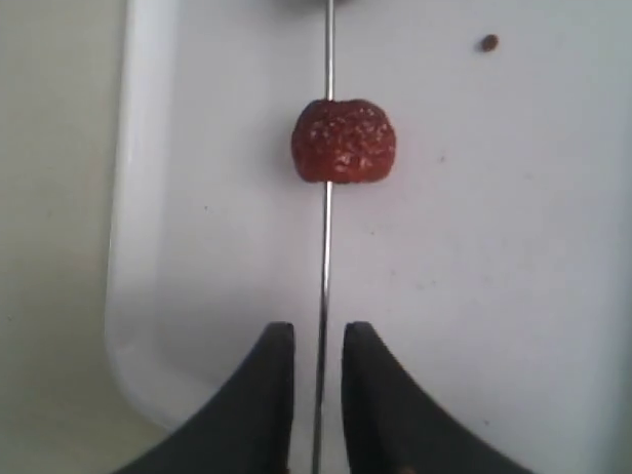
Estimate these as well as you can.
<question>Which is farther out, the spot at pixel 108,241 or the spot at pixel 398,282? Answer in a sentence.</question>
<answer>The spot at pixel 108,241 is further away.</answer>
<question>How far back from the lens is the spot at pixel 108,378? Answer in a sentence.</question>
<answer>The spot at pixel 108,378 sits about 225 mm away.</answer>
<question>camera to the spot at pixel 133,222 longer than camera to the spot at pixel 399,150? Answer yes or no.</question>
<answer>Yes</answer>
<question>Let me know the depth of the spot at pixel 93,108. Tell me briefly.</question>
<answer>Roughly 228 mm.</answer>
